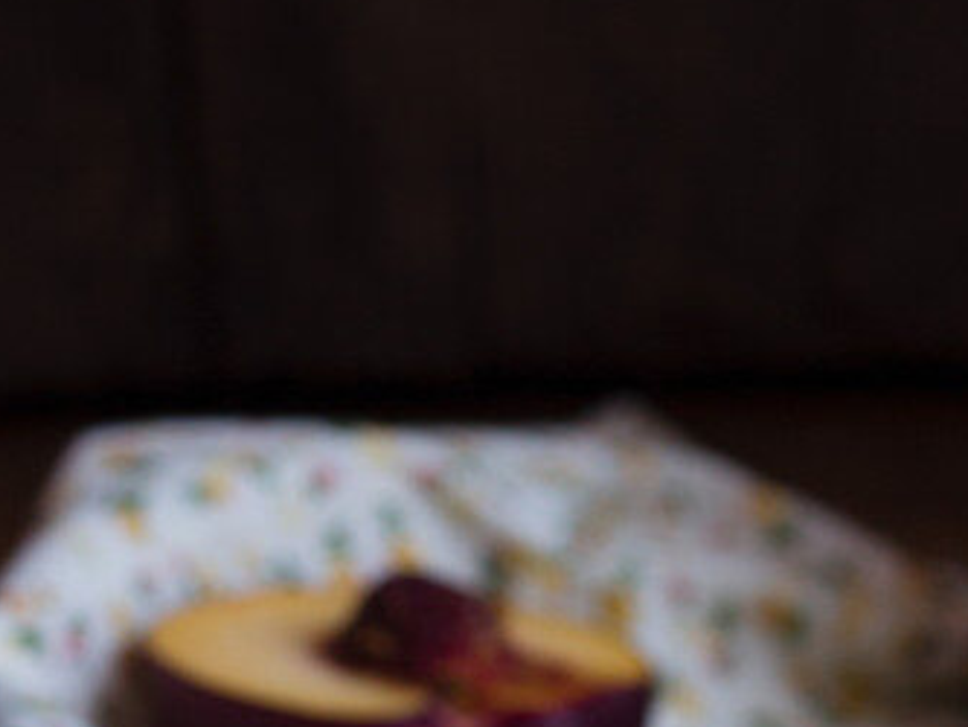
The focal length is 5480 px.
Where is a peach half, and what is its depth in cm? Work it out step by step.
Location: (382, 705)
Edge pixels: (138, 696), (643, 716)
Size in the image = sqrt((643 - 138)^2 + (716 - 696)^2) = 505 px
Physical size: about 8.0 cm
Distance from the camera = focal length * physical size / size in the image = 5480 * 8.0 / 505 = 86.8 cm
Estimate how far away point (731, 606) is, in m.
0.97
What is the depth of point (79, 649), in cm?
89.0
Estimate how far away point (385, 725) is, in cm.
85.4
